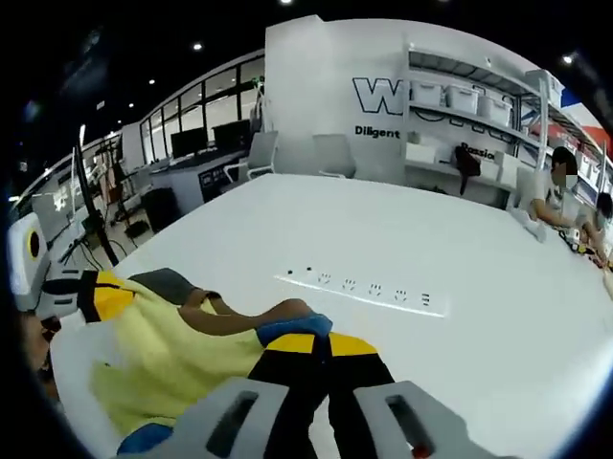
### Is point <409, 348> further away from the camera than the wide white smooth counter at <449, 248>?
No.

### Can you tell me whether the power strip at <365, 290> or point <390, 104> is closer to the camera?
power strip at <365, 290>

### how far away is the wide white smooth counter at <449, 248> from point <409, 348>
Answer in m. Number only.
0.28

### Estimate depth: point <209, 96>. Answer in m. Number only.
2.77

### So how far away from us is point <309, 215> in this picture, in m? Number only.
0.53

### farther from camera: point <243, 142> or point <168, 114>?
point <168, 114>

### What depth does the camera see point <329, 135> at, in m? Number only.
1.67

